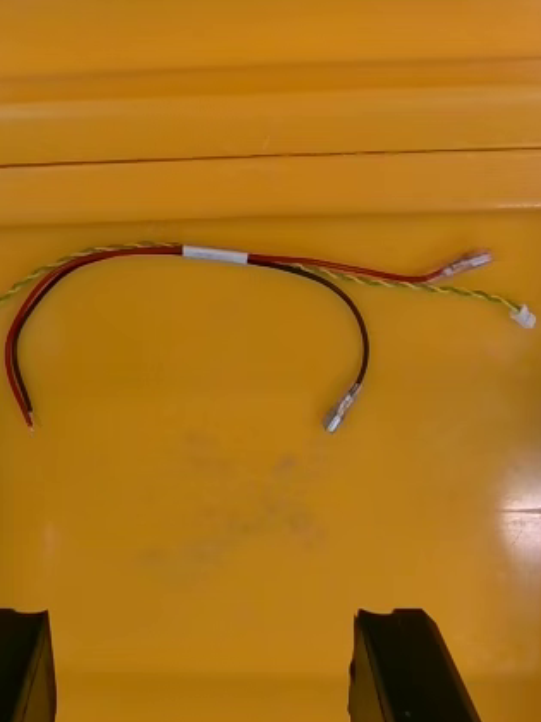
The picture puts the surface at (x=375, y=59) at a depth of 21.6 cm.
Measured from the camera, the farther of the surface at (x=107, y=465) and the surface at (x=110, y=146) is the surface at (x=107, y=465).
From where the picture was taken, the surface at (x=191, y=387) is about 26.3 cm away.
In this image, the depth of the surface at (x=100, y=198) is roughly 16.7 cm.
